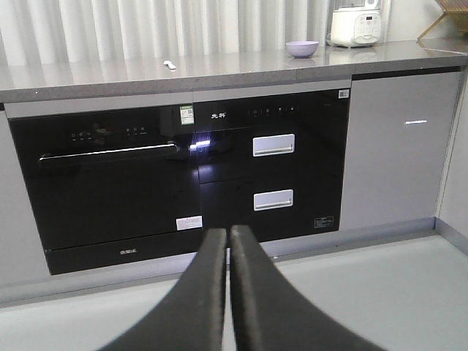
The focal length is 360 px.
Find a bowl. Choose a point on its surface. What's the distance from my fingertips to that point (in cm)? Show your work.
Where the fingertips would meet: at (226, 250), depth ~ 12.0 cm
Bowl: at (303, 50), depth ~ 144.6 cm
Forward = object depth - fingertip depth = 144.6 - 12.0 = 132.6 cm
Right of the fingertips ~ 30.8 cm
Down from the fingertips ~ -46.5 cm
Straight-line distance = sqrt(forward**2 + right**2 + down**2) = sqrt(132.6**2 + 30.8**2 + (-46.5)**2) = 143.9 cm
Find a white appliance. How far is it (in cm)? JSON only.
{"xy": [355, 25], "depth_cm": 165.8}
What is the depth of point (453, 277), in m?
1.425
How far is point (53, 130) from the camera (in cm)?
117.3
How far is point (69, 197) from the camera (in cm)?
126.0
